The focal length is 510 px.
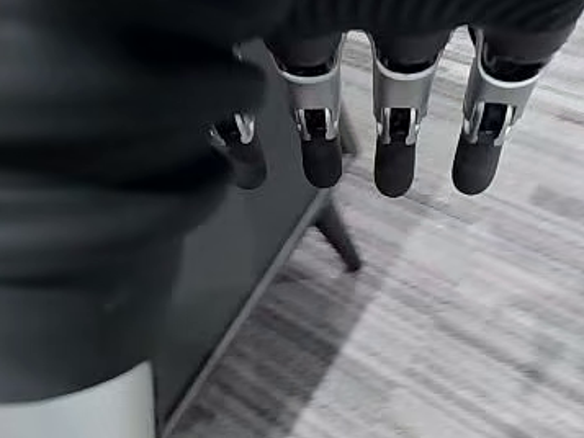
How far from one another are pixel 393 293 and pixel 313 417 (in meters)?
0.184

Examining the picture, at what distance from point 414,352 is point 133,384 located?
1.856 feet

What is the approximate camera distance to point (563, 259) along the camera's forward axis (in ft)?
1.905

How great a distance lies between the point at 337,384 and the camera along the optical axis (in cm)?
60.6

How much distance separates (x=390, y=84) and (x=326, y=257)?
0.556m

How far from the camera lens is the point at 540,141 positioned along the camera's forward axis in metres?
0.659

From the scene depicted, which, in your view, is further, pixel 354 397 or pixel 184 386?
pixel 354 397

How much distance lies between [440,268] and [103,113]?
0.616 m

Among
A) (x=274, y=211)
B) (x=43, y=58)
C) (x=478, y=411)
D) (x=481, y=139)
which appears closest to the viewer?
(x=43, y=58)

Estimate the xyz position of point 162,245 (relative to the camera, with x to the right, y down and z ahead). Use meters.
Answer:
(-0.015, 0.004, 0.065)

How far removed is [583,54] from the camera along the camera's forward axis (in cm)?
69.3

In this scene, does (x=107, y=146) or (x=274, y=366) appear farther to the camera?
(x=274, y=366)

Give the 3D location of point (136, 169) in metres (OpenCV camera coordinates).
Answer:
(-0.016, -0.005, 0.058)

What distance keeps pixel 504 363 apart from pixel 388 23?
55.8 centimetres

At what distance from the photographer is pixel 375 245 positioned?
67.9 cm

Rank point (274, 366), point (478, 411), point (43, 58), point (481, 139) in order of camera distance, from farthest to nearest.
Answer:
point (274, 366) → point (478, 411) → point (481, 139) → point (43, 58)

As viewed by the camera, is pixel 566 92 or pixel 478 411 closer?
pixel 478 411

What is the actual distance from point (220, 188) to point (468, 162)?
128mm

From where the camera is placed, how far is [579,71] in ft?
2.242

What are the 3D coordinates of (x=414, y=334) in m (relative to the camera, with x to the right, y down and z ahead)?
(0.149, 0.140, 0.602)

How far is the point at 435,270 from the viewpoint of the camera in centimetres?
63.0

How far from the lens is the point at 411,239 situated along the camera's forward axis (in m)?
0.663

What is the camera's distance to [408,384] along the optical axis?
0.577 m
